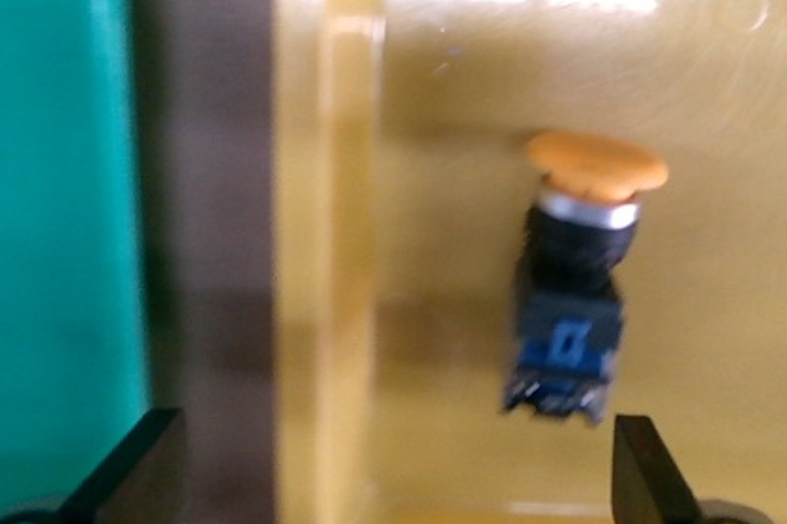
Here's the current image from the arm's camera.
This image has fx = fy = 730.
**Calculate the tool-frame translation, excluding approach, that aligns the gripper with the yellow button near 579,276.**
4.6 cm right; 2.6 cm up

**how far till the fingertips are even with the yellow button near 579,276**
around 4.1 cm

